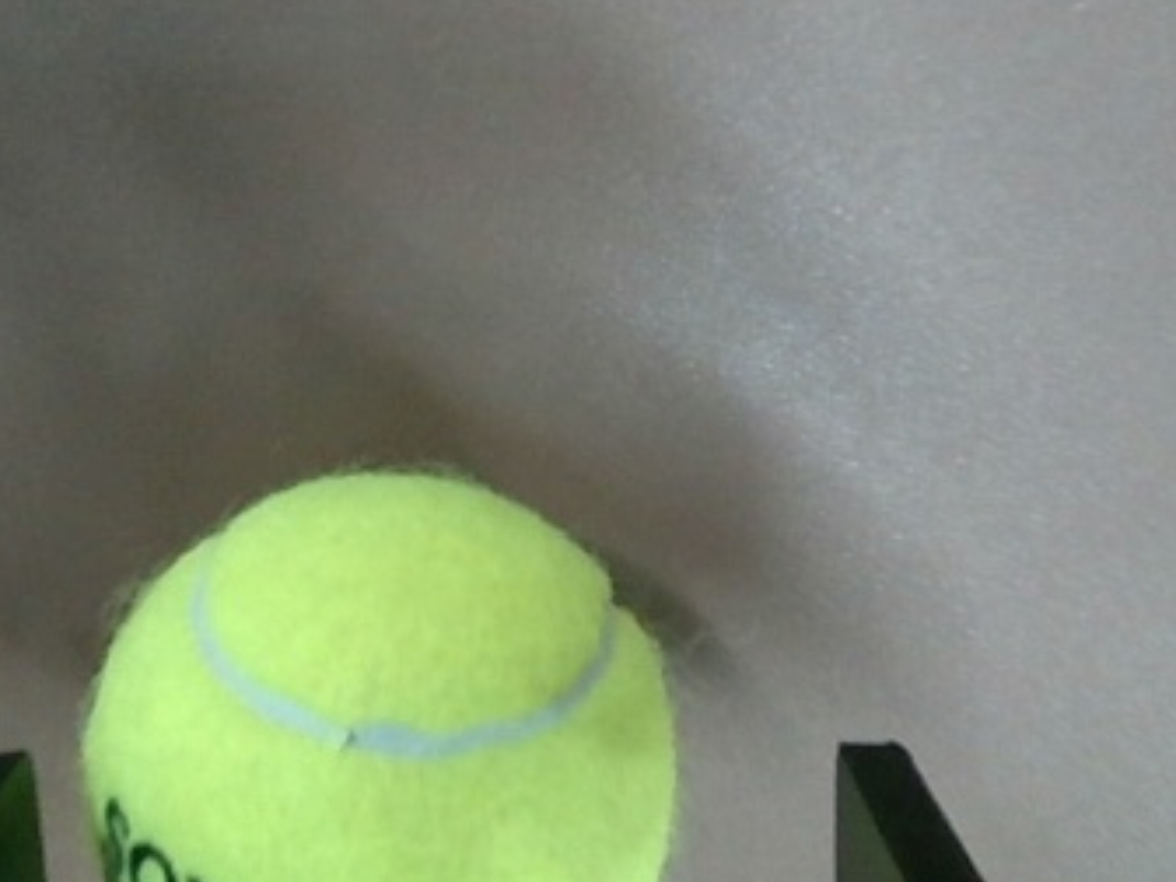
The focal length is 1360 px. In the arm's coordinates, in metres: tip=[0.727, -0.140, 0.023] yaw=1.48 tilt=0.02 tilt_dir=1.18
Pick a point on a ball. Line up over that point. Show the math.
Ball: pixel (383, 778)
Going straight down, the gripper lands at: (440, 813)
Gap right in the picture ≈ -0.004 m
Gap up in the picture ≈ 0.023 m
Picture right, in the arm's axes = (cos(yaw), sin(yaw)) = (cos(1.48), sin(1.48)) = (0.091, 0.996)
Picture up, in the arm's axes = (-sin(yaw), cos(yaw)) = (-0.996, 0.091)
Move = gap right × picture right + gap up × picture up = -0.004 × (0.091, 0.996) + 0.023 × (-0.996, 0.091) = (-0.023, -0.002) m
Goal = tip + move = (0.727, -0.140) + (-0.023, -0.002) = (0.704, -0.142) m
Distance to move = √((-0.023)² + (-0.002)²) = 0.023 m
Lined up to begin with (within 0.02 m)? 0.023 ≥ 0.02, so no
